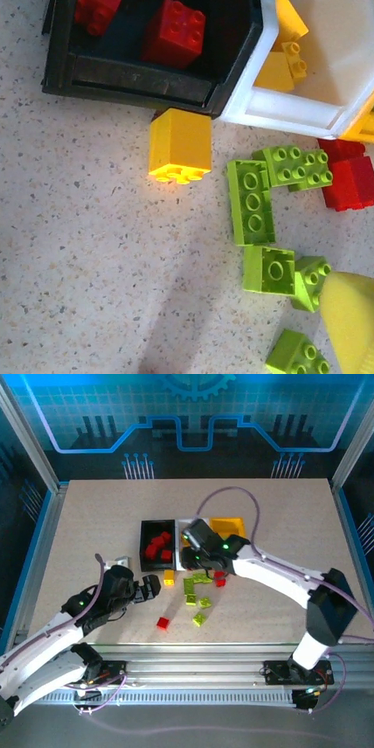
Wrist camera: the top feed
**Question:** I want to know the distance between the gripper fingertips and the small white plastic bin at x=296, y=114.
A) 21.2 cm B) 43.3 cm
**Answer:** A

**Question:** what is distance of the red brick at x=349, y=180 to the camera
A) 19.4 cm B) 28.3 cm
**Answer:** B

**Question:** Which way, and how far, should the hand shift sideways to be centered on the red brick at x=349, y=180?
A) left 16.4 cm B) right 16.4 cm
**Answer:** B

